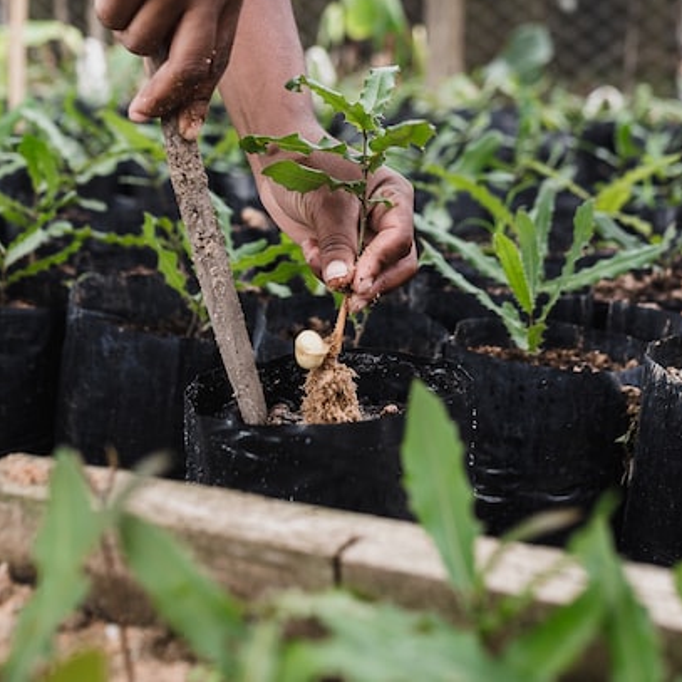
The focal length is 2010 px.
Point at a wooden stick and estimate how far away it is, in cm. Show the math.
Position in the image: (215, 268)
Endpoints: (171, 114), (258, 423)
Span in the image = √((258 − 171)² + (423 − 114)²) = 321 px
Real span ≈ 14.7 cm
Depth = focal length × real span / span in the image = 2010 × 14.7 / 321 = 92.0 cm
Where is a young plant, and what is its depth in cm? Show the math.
Position in the image: (310, 178)
Endpoints: (324, 419), (371, 71)
Span in the image = √((371 − 324)² + (419 − 71)²) = 351 px
Real span ≈ 16.6 cm
Depth = focal length × real span / span in the image = 2010 × 16.6 / 351 = 95.1 cm
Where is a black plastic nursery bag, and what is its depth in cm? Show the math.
Position in the image: (314, 446)
Endpoints: (186, 449), (465, 416)
Span in the image = √((465 − 186)² + (449 − 416)²) = 281 px
Real span ≈ 12.9 cm
Depth = focal length × real span / span in the image = 2010 × 12.9 / 281 = 92.3 cm
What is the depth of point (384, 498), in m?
0.931
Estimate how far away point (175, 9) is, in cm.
85.1
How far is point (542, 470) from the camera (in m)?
1.136
